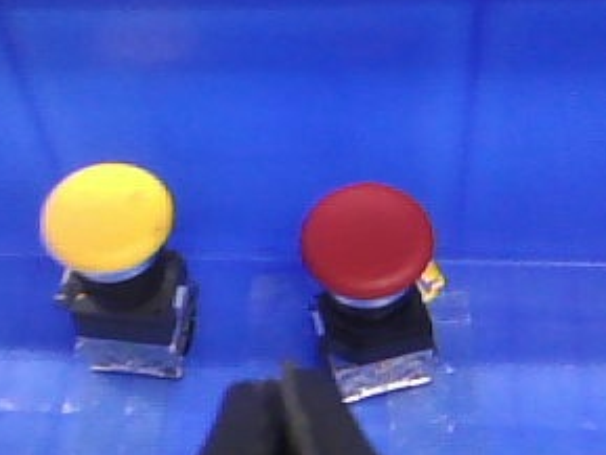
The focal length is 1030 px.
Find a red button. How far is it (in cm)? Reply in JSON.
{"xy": [368, 242], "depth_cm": 29.7}
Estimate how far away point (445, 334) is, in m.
0.359
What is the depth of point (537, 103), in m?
0.313
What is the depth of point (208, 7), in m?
0.294
